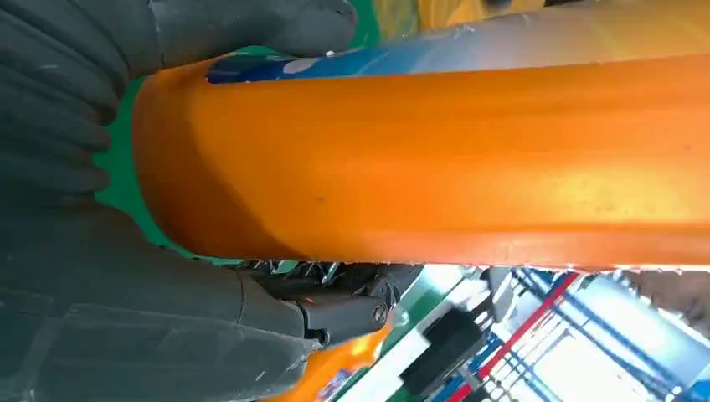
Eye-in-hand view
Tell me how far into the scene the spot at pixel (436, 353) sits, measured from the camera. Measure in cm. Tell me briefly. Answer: Looking through the camera, the spot at pixel (436, 353) is about 98.8 centimetres away.
